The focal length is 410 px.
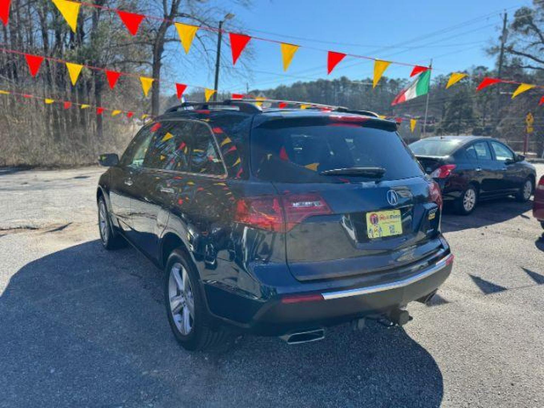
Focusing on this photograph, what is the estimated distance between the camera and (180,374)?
267cm

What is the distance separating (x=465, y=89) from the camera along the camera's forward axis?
187 feet

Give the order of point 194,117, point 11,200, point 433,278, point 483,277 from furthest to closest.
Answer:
point 11,200
point 483,277
point 194,117
point 433,278

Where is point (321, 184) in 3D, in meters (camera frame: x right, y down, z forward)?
(0.30, -0.12, 2.41)

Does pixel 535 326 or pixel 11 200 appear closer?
pixel 535 326

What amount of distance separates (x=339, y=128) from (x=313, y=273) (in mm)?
1092

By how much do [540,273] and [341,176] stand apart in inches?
142

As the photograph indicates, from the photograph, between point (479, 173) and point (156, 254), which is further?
point (479, 173)

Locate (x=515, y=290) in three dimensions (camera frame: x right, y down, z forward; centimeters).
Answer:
(252, 89, 418)

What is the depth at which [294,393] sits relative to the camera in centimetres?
249

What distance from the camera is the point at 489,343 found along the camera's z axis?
312 centimetres

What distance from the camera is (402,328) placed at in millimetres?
3326

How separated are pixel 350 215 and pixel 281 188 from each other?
17.8 inches

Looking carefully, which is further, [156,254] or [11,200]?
[11,200]

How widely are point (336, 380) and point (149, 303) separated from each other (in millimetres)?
1878

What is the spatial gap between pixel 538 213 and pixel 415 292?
16.0 ft

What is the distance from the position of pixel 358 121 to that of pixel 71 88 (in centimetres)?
1825

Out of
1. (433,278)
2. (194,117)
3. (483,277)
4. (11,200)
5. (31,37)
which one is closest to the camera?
(433,278)

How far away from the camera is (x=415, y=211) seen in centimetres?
279

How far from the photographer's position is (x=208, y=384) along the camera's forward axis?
2.57 metres

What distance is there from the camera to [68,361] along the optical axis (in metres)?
2.79

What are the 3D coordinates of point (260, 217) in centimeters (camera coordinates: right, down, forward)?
(-7, 8, 228)

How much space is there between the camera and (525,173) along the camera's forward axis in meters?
8.93
